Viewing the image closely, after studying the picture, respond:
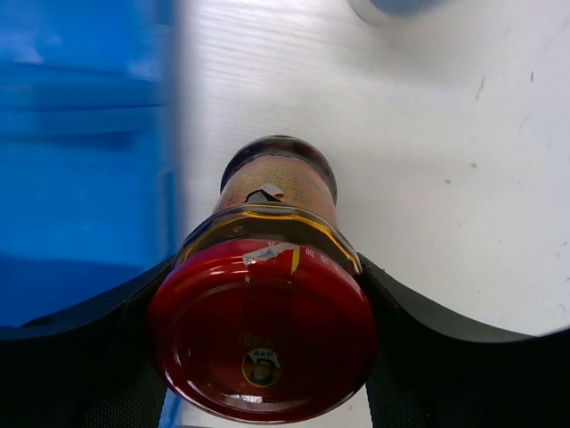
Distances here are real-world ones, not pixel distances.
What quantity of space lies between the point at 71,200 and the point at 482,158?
0.325m

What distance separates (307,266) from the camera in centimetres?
8.7

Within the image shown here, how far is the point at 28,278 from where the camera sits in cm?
30.5

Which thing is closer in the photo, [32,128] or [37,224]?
[32,128]

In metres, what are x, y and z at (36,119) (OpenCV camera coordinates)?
(-0.183, -0.073, 0.254)

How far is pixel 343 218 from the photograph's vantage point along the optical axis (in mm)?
285

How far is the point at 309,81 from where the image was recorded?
0.810 feet

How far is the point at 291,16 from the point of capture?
23.2cm

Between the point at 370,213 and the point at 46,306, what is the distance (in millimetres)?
302

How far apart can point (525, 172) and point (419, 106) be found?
0.102 m

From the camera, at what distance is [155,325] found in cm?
9.5

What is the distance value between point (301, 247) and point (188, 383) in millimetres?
54

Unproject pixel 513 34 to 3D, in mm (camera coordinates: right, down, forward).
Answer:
(155, -126, 235)

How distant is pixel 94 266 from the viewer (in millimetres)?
299

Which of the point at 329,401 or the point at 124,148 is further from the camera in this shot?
the point at 124,148

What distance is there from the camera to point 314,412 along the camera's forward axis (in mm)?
106

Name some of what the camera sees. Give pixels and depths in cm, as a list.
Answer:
- glossy red-capped dark brown bottle (276, 192): 12.4 cm

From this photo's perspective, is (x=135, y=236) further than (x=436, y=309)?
Yes
